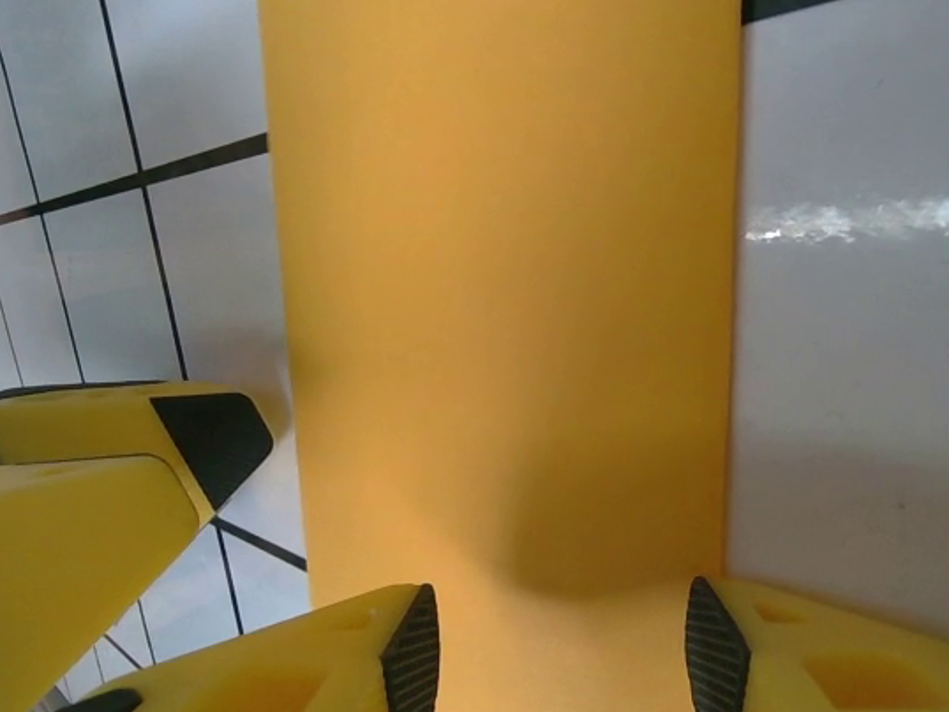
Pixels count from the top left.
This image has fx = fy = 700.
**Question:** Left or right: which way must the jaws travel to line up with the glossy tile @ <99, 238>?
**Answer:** left

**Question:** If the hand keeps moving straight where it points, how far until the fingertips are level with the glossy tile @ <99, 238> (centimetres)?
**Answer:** approx. 14.4 centimetres

